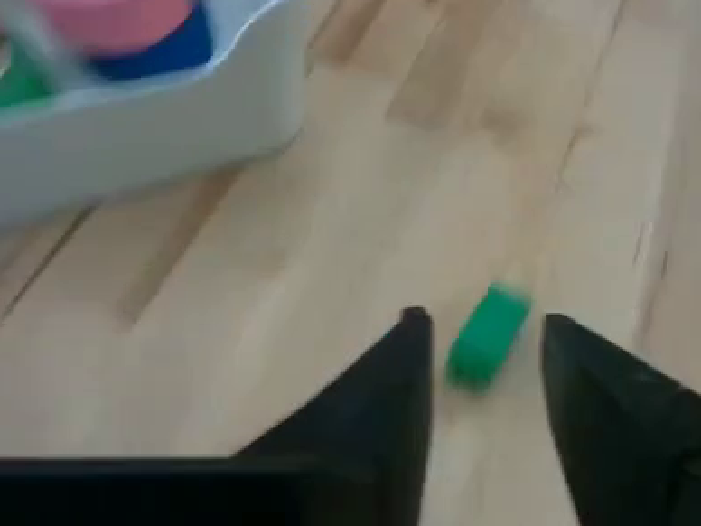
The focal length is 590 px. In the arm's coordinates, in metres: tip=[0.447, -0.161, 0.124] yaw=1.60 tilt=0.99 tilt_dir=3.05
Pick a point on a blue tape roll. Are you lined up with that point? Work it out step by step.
Blue tape roll: pixel (183, 51)
Spot straight below the gripper: (402, 488)
Gap right in the image ≈ -0.109 m
Gap up in the image ≈ 0.169 m
Image right, in the arm's axes = (cos(yaw), sin(yaw)) = (cos(1.60), sin(1.60)) = (-0.029, 1.000)
Image up, in the arm's axes = (-sin(yaw), cos(yaw)) = (-1.000, -0.029)
Move = gap right × image right + gap up × image up = -0.109 × (-0.029, 1.000) + 0.169 × (-1.000, -0.029) = (-0.166, -0.114) m
Goal = tip + move = (0.447, -0.161) + (-0.166, -0.114) = (0.281, -0.275) m
Distance to move = √((-0.166)² + (-0.114)²) = 0.201 m
Lined up (within 0.02 m)? 0.201 ≥ 0.02, so no
